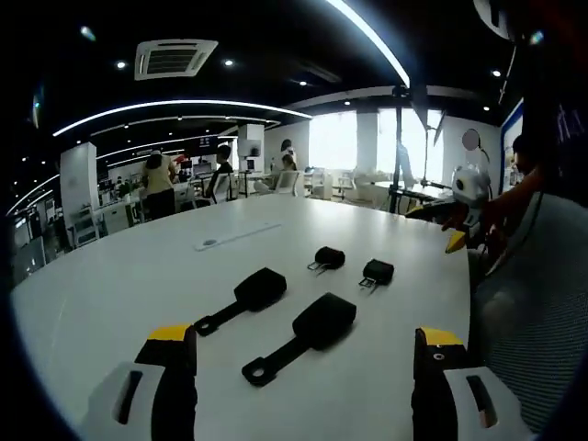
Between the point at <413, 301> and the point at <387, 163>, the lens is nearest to the point at <413, 301>.
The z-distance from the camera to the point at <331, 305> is 0.2 meters.
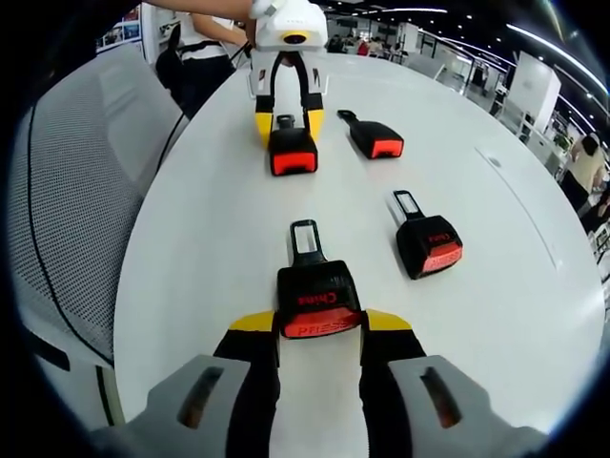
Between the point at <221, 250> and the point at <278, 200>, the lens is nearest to the point at <221, 250>.
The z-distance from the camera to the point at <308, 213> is 0.2 meters.
